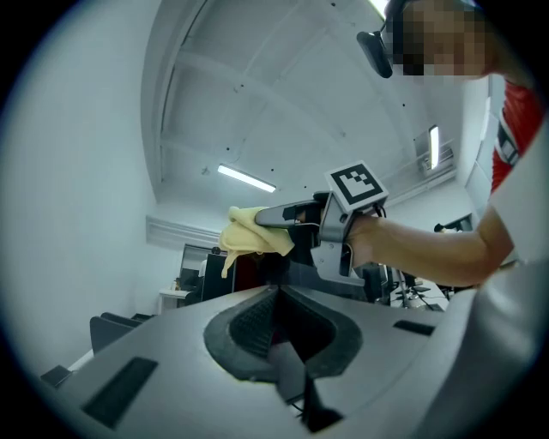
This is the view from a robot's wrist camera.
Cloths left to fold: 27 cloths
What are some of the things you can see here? I can see a yellow cloth, a hand-held gripper with a black-and-white marker, a person, some dark chairs and ceiling lights.
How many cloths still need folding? There are 27 cloths left to fold.
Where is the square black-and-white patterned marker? It is on the gripper device, next to the person's hand.
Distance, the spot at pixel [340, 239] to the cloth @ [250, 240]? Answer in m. 0.14 m
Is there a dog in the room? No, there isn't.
